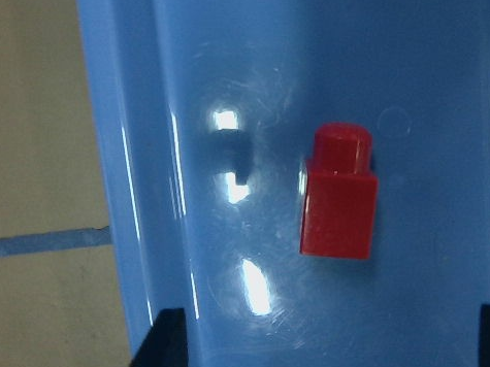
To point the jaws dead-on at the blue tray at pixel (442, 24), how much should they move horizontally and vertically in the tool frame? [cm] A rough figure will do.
right 6 centimeters / up 11 centimeters
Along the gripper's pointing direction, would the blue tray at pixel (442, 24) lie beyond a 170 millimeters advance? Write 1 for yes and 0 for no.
0
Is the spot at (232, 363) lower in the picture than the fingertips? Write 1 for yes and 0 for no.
1
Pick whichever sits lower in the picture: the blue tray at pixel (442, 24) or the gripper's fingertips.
the gripper's fingertips
